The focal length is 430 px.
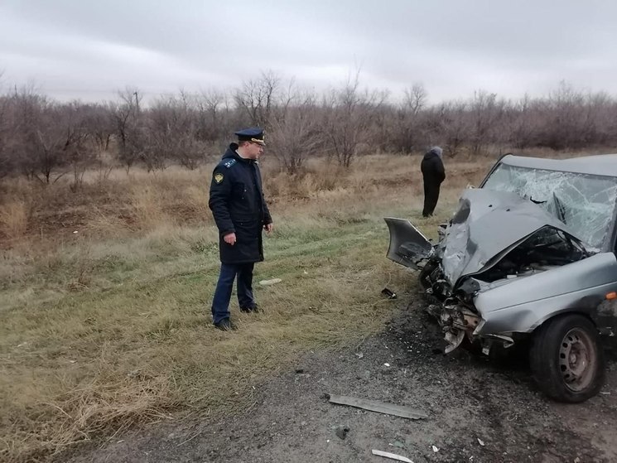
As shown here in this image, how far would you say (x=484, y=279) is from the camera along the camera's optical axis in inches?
137

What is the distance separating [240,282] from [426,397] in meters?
2.30

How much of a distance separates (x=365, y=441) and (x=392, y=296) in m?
2.47

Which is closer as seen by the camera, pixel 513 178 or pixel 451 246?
pixel 451 246

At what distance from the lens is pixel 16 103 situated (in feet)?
75.9

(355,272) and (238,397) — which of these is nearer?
(238,397)

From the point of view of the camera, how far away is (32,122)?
2075cm

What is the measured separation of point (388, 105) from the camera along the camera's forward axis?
46.1 meters

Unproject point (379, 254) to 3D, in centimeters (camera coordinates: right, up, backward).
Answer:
(114, -37, -686)

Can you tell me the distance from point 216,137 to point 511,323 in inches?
1285

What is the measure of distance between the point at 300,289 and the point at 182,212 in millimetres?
7995

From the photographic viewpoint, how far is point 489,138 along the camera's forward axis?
3727 cm

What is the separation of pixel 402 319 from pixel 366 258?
86.1 inches

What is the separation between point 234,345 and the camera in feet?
13.0

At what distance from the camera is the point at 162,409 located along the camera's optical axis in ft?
10.3

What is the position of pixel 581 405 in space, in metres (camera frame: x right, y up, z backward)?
(1.98, -1.26, -3.10)

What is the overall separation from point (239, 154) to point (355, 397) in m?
2.53

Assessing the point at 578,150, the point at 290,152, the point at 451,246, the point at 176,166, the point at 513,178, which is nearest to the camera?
the point at 451,246

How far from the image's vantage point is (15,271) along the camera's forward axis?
271 inches

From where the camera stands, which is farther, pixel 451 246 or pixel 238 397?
pixel 451 246

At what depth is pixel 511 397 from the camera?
321 cm

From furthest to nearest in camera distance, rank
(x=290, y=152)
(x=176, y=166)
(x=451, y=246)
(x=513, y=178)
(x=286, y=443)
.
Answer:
(x=176, y=166) > (x=290, y=152) > (x=513, y=178) > (x=451, y=246) > (x=286, y=443)

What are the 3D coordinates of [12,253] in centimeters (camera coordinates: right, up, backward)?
(-547, -40, -791)
